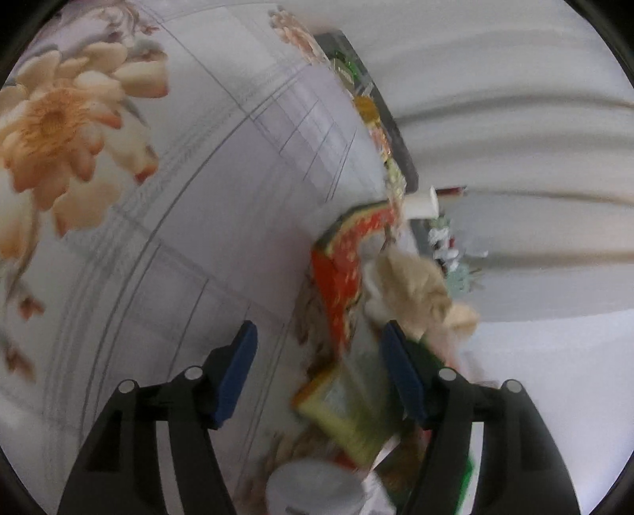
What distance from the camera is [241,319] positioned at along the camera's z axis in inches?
5.18

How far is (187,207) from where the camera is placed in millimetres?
107

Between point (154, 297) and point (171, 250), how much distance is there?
0.078ft

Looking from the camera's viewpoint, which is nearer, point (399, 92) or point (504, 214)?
point (399, 92)

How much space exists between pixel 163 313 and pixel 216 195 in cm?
6.7

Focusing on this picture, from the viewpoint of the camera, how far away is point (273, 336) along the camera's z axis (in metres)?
0.151

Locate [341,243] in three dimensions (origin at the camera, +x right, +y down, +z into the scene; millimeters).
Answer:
(16, -17, 167)

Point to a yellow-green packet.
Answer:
(349,412)

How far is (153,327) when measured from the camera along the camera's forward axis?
0.295 ft

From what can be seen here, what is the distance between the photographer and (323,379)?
0.162 metres

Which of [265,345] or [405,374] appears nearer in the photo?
[405,374]

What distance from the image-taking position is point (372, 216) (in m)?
0.226

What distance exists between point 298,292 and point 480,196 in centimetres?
112.0

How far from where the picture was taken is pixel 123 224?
8.0 cm

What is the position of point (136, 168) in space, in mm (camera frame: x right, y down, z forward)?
(-83, -46, 83)

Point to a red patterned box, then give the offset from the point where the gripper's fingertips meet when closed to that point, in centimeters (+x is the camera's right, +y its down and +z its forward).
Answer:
(345, 269), offset (1.8, -3.4, 2.8)

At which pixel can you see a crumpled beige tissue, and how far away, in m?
(420, 293), 0.173 m

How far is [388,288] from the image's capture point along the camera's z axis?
189 millimetres

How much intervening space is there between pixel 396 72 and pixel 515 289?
4.078 ft

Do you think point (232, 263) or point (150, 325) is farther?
point (232, 263)
